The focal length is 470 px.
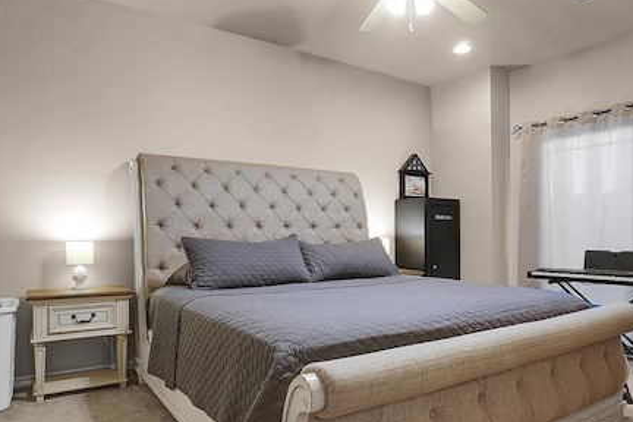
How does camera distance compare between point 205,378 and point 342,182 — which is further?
point 342,182

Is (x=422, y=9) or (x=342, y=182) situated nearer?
(x=422, y=9)

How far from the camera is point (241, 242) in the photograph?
311 centimetres

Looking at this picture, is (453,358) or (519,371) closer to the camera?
(453,358)

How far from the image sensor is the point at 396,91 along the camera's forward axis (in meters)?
4.78

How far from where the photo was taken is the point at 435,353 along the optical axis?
1.43 meters

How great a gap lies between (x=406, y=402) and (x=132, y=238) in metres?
2.56

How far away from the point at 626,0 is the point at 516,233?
6.72ft

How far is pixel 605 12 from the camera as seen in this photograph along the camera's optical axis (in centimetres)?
325

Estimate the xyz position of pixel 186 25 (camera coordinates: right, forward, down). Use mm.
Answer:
(-949, 3698, -1369)

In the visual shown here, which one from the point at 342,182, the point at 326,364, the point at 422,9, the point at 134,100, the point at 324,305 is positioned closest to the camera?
the point at 326,364

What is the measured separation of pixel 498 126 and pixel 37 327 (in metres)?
3.97

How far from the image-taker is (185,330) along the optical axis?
2169 millimetres

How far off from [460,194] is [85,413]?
3.61m

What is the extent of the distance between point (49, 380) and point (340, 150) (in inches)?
111

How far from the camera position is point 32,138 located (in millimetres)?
3166

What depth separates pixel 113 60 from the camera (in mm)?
3439

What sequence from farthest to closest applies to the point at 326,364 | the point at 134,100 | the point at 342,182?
the point at 342,182 → the point at 134,100 → the point at 326,364

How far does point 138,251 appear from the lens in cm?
321

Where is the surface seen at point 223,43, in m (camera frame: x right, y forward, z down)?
(-0.71, 3.83, -1.30)

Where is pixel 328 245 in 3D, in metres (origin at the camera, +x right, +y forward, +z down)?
(0.10, 3.45, 0.26)

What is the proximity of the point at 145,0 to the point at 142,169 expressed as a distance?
1139 mm

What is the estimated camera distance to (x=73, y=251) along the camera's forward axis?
303 cm
